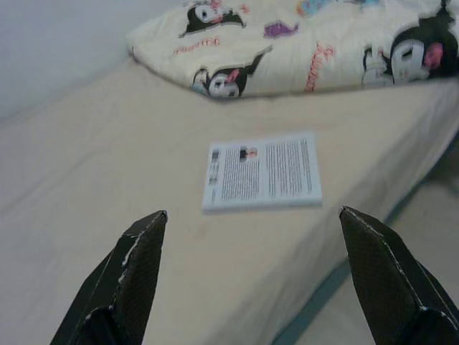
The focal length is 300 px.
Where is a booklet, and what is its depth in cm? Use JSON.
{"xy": [262, 172], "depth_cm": 52.4}
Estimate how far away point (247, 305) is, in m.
0.40
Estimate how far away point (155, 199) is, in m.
0.56
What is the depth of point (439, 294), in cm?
6.8
